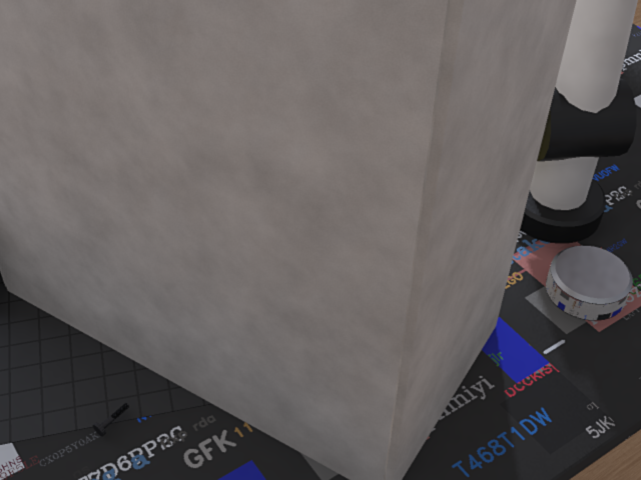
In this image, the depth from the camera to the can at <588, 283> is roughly 0.940 metres.
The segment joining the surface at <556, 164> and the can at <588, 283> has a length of 0.137 metres.
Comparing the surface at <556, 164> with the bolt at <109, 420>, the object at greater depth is the surface at <556, 164>.
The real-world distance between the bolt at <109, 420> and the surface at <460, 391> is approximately 0.342 metres.
